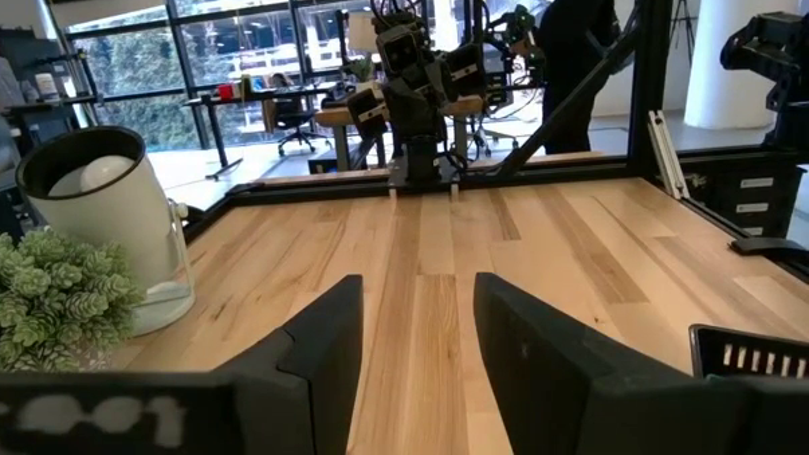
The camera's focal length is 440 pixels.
Input: The black basket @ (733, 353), left or right of the fingertips, and how much (inches)?
Output: 8.3 inches right
Input: How far forward is the black basket, measured from the fingertips along where the gripper points (inches)?
Output: 5.1 inches
